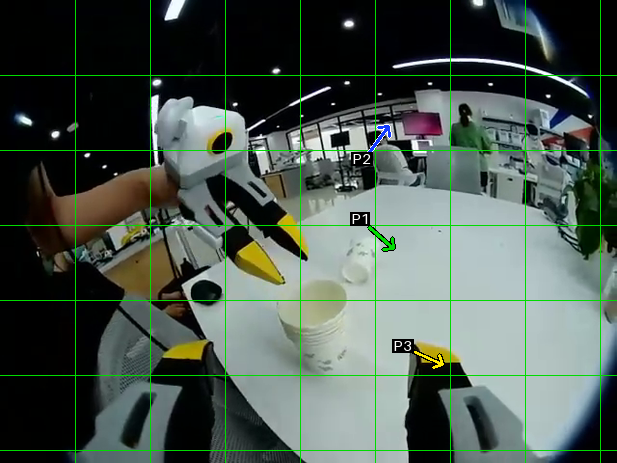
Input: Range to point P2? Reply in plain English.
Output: It's about 439.2 cm away.
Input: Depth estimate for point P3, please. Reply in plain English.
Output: Estimated at 6.8 cm.
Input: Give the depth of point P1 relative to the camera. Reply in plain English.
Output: Somewhere near 47.4 cm.
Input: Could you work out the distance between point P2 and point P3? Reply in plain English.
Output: That's roughly 576.3 cm.
